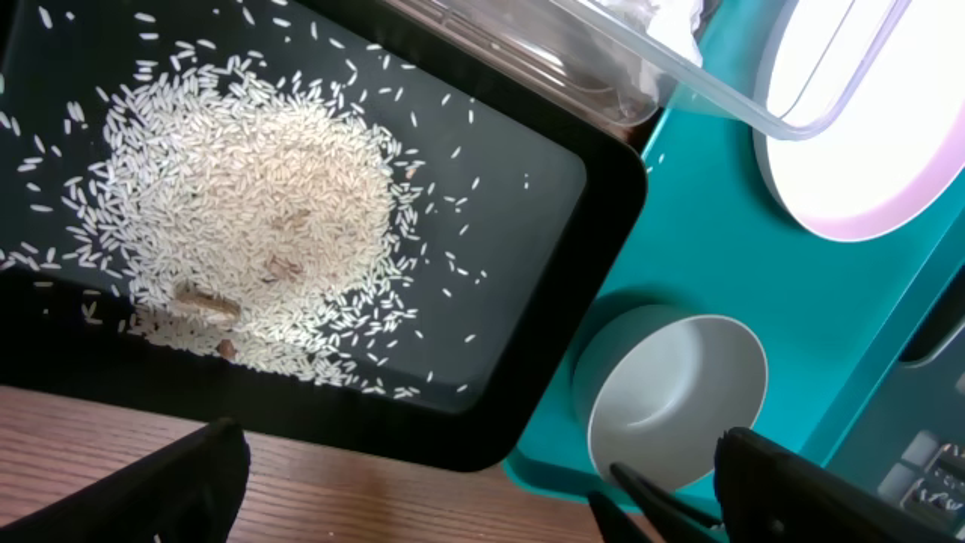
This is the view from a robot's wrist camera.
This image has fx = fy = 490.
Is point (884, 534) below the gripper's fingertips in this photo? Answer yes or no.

Yes.

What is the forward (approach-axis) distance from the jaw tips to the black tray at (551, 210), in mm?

Estimated 185mm.

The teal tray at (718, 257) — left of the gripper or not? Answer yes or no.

no

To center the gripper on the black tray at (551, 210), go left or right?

I'm going with right.

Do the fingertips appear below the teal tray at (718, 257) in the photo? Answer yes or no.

Yes.

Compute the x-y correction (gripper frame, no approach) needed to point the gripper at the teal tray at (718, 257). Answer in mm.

You'd move 151mm right and 57mm down.

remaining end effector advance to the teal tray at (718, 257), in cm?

21.6cm more.

